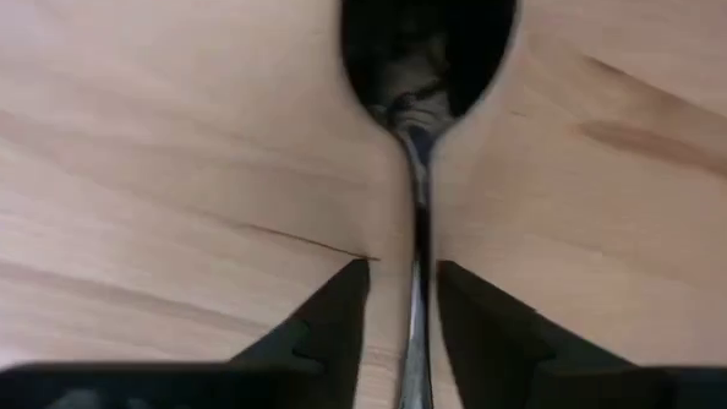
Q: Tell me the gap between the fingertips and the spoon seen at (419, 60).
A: 5.6cm.
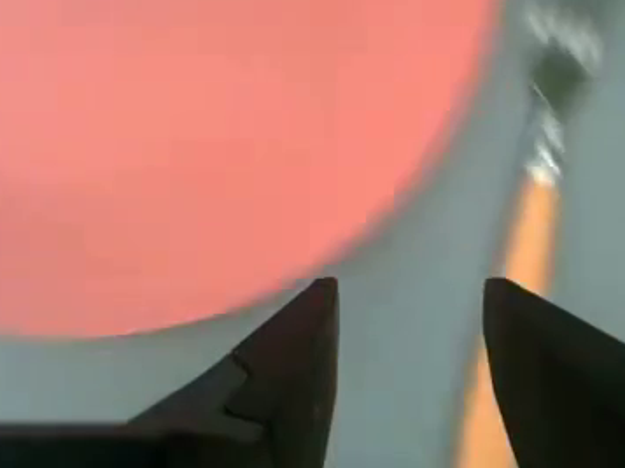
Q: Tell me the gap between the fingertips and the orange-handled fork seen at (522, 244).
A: 8.6cm.
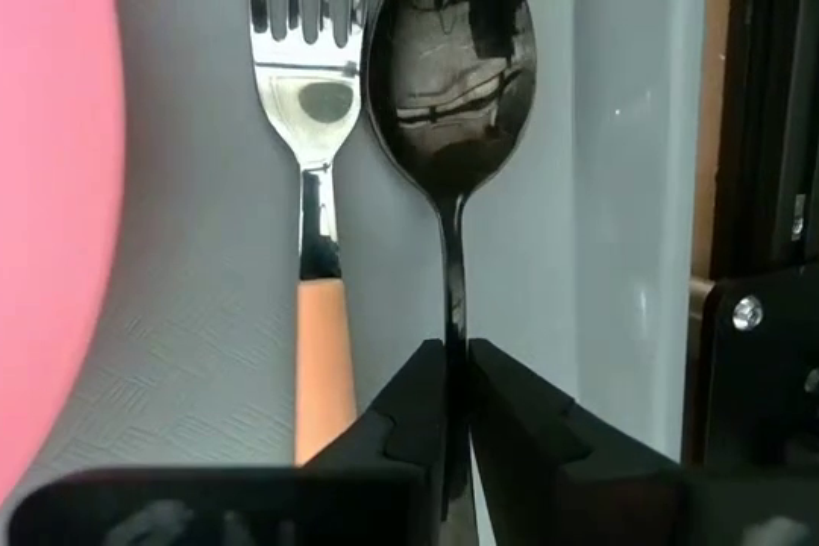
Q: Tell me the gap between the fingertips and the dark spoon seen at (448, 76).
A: 5.8cm.
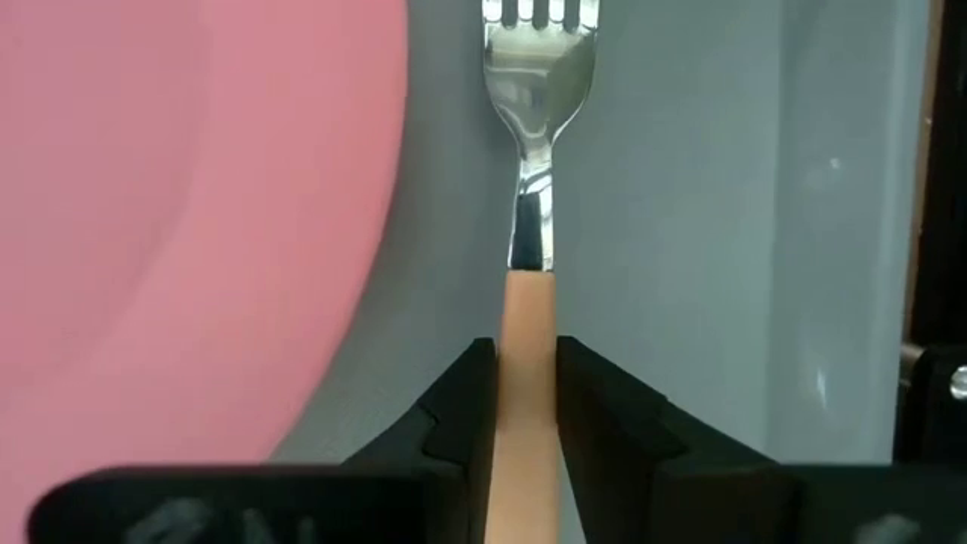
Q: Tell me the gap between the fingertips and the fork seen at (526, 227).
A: 2.8cm.
